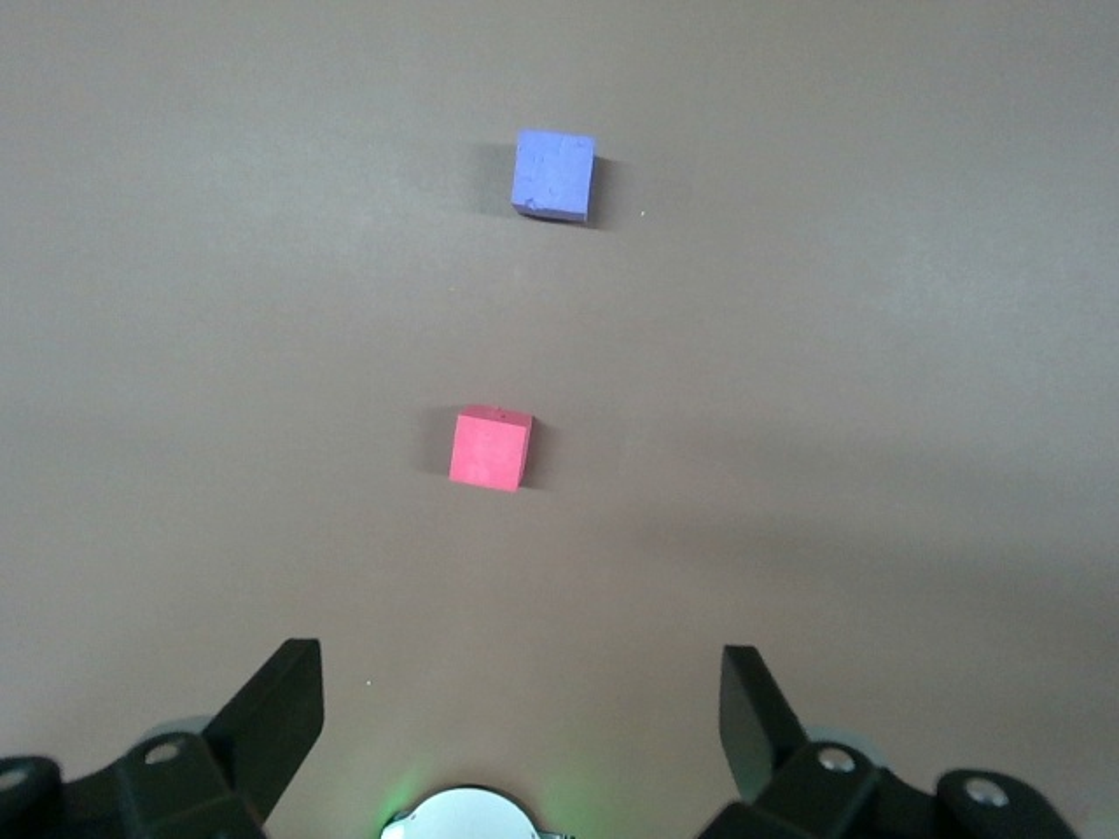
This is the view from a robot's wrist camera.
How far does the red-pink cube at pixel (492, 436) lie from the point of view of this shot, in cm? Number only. 58.1
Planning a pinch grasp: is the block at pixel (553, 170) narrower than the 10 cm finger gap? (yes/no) yes
